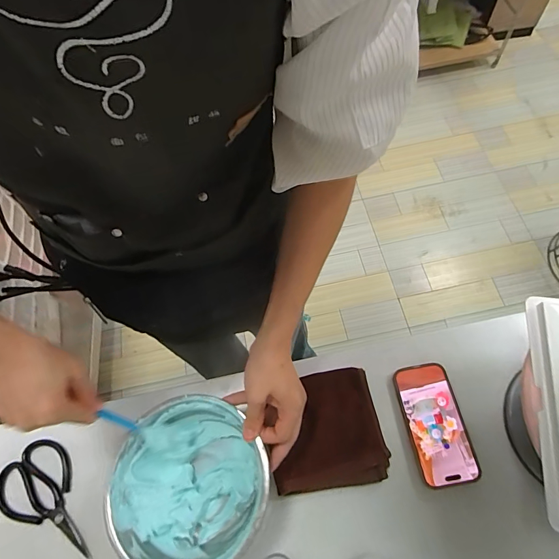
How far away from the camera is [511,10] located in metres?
1.677

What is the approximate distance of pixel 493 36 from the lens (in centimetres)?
174.5

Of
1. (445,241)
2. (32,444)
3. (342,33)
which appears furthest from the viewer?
(445,241)

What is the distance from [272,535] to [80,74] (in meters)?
0.514

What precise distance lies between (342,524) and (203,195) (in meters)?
0.436

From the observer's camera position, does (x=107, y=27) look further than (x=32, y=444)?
No

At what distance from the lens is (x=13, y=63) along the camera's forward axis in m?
0.220

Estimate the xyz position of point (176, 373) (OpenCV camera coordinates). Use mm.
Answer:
(-360, 330, 1349)

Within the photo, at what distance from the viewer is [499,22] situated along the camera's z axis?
1.727 m

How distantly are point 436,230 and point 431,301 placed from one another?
308mm

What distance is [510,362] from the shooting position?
1.140 meters

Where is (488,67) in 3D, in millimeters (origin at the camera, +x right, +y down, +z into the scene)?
(1003, -1016, 1812)

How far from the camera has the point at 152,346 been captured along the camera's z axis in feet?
4.589

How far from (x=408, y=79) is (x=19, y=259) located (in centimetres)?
125.3

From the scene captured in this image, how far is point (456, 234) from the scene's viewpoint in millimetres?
1487

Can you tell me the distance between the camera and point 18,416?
0.364 metres

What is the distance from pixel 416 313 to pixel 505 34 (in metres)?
1.396

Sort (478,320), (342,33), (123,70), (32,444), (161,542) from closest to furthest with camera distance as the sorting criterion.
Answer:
(123,70)
(342,33)
(161,542)
(32,444)
(478,320)

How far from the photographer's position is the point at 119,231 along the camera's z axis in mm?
364

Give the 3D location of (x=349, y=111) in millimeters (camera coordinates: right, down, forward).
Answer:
(61, -145, 330)

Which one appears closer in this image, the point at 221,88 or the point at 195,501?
the point at 221,88

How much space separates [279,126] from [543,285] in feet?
4.405
